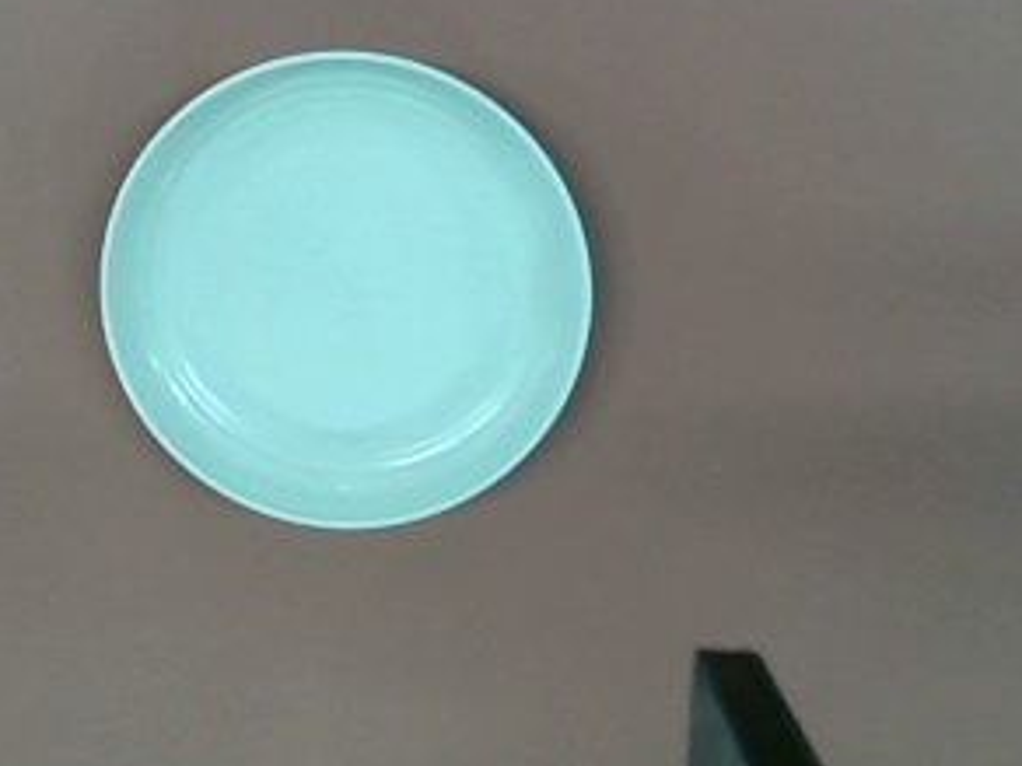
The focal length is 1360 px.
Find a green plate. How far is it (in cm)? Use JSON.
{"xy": [348, 292], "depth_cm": 56.6}
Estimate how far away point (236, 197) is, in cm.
56.0
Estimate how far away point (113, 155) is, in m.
0.57
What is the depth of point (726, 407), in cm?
57.1
